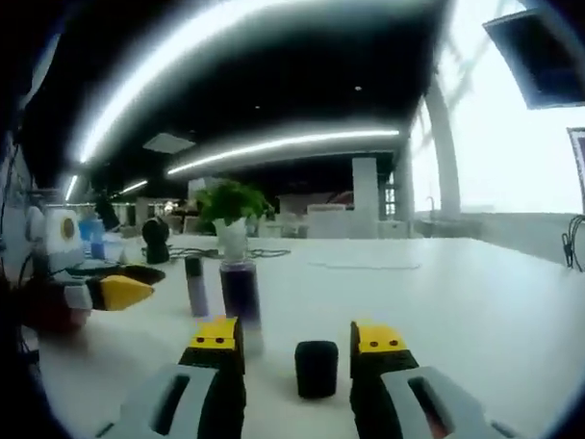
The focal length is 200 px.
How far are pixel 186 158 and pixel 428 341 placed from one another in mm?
5018

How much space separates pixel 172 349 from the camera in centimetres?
15.0

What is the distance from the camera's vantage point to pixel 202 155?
4.061 m

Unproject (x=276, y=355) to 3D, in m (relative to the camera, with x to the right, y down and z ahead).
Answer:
(-0.017, 0.127, 0.159)

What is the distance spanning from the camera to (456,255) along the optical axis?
17.64 inches

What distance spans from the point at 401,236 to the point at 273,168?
344.2 cm

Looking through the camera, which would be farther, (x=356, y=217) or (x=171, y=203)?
(x=171, y=203)

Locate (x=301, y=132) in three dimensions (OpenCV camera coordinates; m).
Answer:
(0.151, -1.590, 3.480)

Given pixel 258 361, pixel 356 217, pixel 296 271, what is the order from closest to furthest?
pixel 258 361, pixel 296 271, pixel 356 217

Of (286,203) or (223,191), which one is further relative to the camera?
(286,203)

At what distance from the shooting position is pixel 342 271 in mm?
433

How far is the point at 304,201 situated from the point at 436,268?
444.5 centimetres

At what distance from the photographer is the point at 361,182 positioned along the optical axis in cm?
444.2

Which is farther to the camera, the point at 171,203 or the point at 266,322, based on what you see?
the point at 171,203

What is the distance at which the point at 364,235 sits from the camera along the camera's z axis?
167.9cm

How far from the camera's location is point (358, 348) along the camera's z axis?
71 millimetres

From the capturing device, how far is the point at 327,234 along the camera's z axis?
177.7 cm

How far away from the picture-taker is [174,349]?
15.0cm

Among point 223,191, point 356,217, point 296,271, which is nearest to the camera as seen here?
point 296,271

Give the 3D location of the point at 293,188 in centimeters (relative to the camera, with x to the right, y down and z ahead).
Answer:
(3.2, -74.4, 481.9)

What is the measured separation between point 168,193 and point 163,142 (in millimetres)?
1727

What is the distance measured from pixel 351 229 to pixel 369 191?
120.96 inches

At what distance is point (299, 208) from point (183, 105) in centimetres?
335.4
